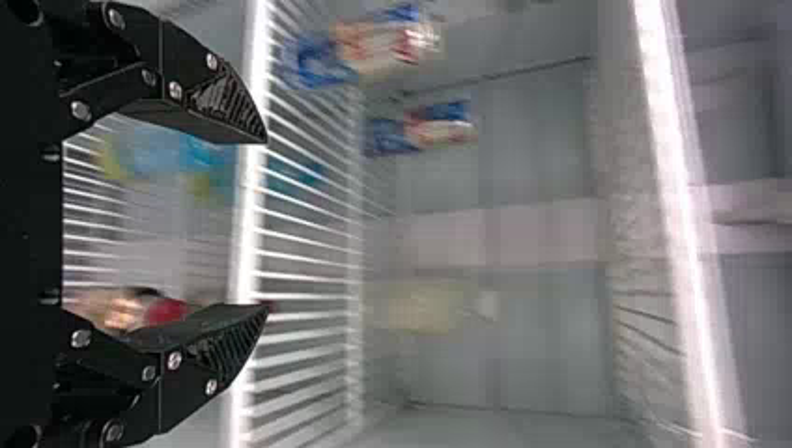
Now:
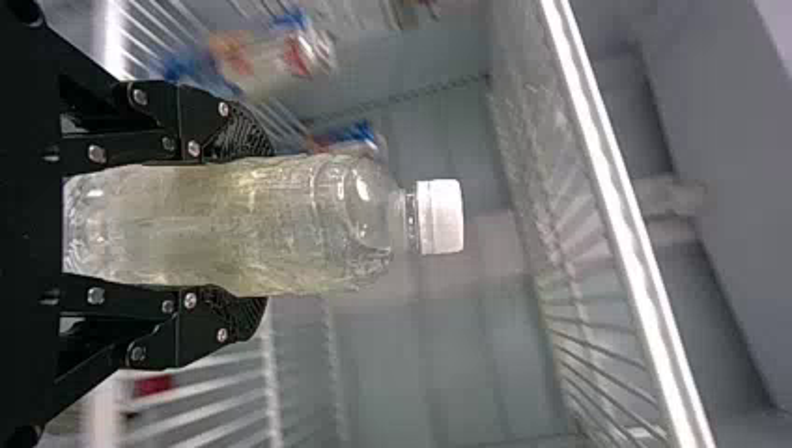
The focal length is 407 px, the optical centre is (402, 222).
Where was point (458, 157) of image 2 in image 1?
[548, 140]
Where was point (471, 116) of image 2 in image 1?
[567, 99]
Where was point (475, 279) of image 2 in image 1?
[546, 259]
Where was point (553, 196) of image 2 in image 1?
[631, 191]
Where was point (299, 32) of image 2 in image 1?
[409, 23]
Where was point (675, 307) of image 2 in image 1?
[759, 318]
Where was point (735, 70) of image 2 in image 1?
out of view
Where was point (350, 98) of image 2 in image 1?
[448, 73]
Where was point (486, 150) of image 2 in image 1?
[577, 134]
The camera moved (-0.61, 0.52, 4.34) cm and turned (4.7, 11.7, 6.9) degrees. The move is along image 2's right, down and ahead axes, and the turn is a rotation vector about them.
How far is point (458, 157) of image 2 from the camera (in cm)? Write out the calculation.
Match in image 1: (548, 140)
Lens distortion: small
Corrected for the turn = (548, 140) rotated by (-4.7, -11.7, -6.9) degrees = (450, 166)
Disparity in y = 166 − 157 = 9 px, too small to triangulate
Estimated depth ≈ 57.5 cm
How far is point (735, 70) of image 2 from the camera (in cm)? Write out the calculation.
Match in image 1: out of view, so can't triangulate
Estimated depth ≈ 36.6 cm
